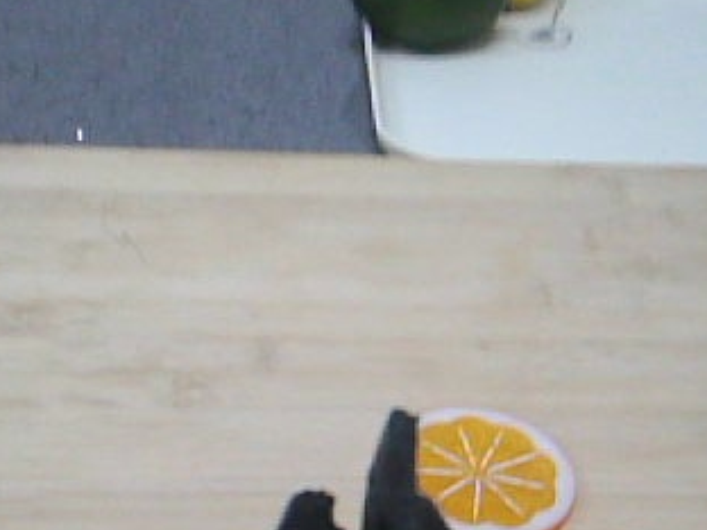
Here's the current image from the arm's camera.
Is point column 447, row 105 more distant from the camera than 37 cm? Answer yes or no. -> yes
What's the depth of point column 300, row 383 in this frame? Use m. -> ~0.366 m
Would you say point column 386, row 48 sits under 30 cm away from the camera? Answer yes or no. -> no
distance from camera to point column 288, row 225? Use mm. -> ~447 mm
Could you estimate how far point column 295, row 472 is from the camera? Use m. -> ~0.332 m
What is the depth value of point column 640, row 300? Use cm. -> ~41.7 cm
